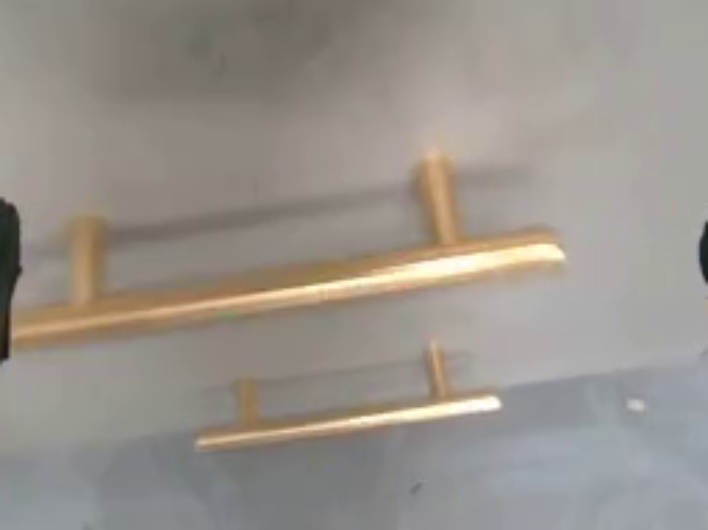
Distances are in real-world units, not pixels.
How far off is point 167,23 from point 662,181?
198mm

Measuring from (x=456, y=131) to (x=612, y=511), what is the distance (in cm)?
44.8

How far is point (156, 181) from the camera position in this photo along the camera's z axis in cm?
25.6

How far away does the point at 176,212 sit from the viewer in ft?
0.903

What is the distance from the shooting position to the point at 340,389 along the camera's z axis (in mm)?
501

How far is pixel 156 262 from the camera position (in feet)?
1.005

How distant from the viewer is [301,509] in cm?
66.1

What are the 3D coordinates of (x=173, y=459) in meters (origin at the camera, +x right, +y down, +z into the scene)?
(-0.140, 0.149, 0.684)

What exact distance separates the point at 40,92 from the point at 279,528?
0.512 meters

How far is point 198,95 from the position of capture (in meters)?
0.220

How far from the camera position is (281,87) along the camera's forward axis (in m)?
0.223

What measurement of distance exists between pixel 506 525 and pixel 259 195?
1.433 ft

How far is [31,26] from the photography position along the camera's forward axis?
0.183m

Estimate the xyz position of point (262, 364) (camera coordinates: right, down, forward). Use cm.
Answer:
(-4.7, 5.0, 45.0)

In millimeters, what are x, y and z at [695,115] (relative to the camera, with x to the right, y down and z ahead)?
(104, -46, 282)

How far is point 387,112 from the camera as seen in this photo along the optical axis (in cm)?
24.6
